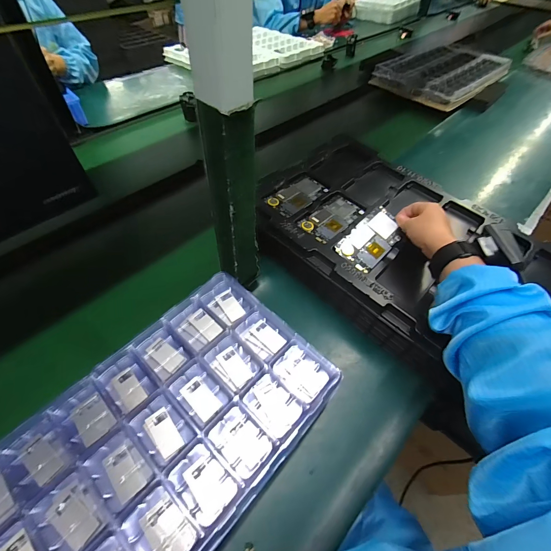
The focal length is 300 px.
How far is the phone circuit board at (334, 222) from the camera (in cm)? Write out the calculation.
Edge pixels: (310, 234), (352, 202)
True size ≈ 9.6 cm
Apparent size = √((352 - 310)² + (234 - 202)²) = 53 px
Distance = focal length · true size / apparent size = 300 · 9.6 / 53 = 54.3 cm
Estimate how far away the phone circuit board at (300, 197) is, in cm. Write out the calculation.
Edge pixels: (264, 201), (328, 190)
True size ≈ 12.2 cm
Apparent size = √((328 - 264)² + (201 - 190)²) = 65 px
Distance = focal length · true size / apparent size = 300 · 12.2 / 65 = 56.3 cm
